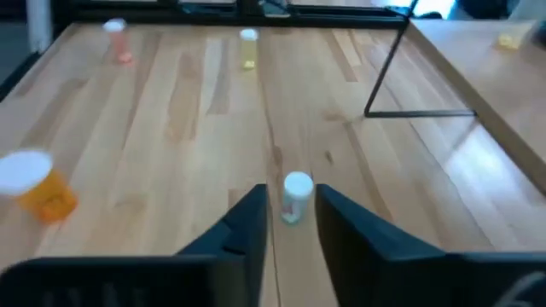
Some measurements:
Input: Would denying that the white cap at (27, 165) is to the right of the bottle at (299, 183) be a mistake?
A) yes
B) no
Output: B) no
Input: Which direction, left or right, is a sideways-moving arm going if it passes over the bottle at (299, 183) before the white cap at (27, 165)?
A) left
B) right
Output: A) left
